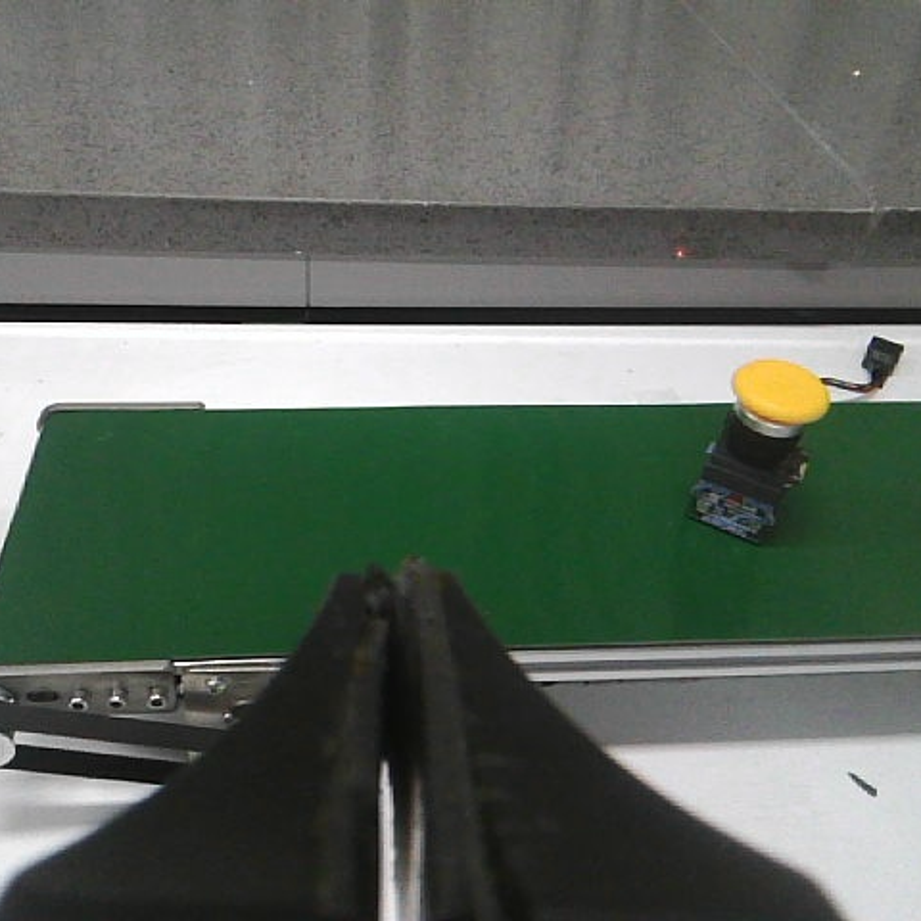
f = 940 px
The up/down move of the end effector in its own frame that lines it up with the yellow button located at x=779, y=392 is 6 centimetres down.
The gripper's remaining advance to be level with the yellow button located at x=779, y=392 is 28 centimetres.
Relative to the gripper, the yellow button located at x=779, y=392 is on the right.
